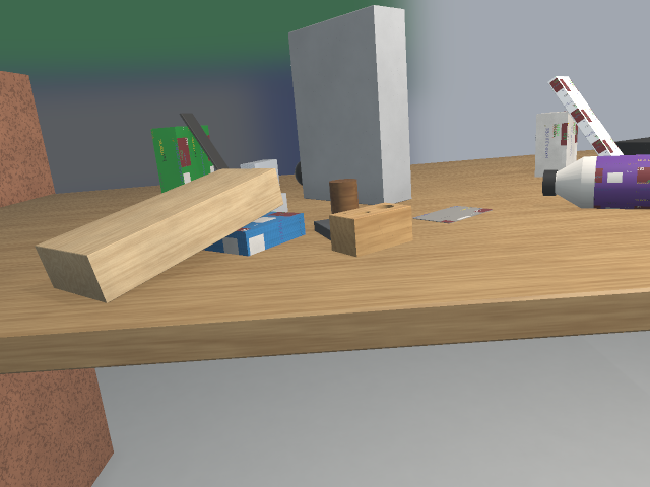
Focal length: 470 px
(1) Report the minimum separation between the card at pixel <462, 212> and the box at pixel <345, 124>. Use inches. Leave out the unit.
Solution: 3
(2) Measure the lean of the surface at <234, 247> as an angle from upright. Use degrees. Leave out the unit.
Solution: 0
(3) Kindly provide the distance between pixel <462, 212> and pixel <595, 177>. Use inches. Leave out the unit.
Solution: 6
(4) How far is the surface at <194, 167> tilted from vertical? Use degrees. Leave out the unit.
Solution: 0
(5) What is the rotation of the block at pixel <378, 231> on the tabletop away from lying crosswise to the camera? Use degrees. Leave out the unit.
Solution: 36
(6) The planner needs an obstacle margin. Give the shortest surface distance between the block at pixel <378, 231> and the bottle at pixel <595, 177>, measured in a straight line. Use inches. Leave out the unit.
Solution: 7
